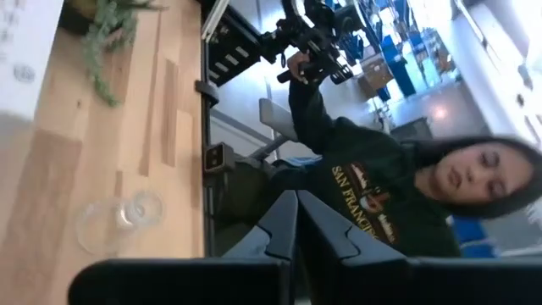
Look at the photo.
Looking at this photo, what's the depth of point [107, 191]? 34.6 centimeters
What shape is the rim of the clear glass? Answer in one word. Round
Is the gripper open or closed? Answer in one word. Closed
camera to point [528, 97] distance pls 369.6 centimeters
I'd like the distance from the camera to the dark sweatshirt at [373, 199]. 70.8 centimeters
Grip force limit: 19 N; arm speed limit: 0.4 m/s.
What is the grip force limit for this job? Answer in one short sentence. The grip force limit is 19 N.
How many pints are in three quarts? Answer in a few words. Six pints
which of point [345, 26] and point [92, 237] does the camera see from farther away Point [345, 26]
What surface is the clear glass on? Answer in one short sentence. It is on a light brown wooden surface.
